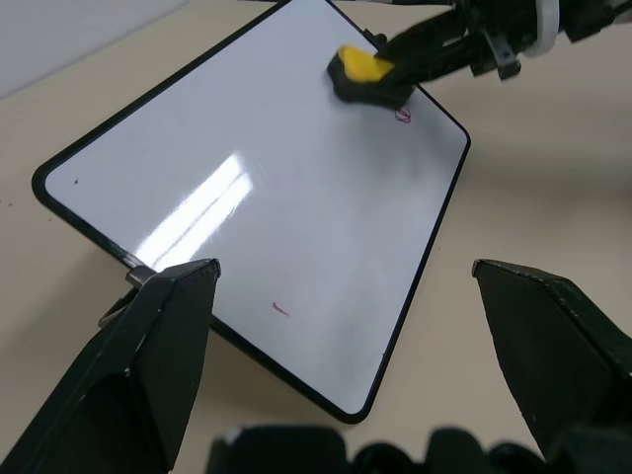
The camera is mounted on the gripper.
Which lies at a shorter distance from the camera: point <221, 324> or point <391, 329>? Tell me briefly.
In the comparison between point <221, 324> and point <391, 329>, the closer to the camera is point <221, 324>.
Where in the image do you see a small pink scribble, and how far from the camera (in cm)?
<404, 116>, 31.5 cm
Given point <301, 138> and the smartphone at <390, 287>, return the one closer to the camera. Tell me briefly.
This photo doesn't show any smartphone.
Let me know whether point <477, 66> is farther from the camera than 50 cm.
No
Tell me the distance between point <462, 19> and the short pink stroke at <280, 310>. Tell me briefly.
The distance separating point <462, 19> and the short pink stroke at <280, 310> is roughly 22.5 cm.
